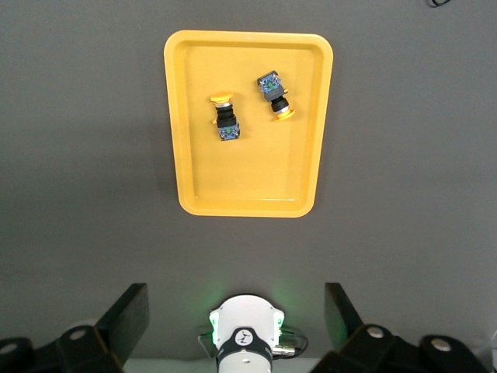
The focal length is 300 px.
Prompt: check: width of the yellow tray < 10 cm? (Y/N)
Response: N

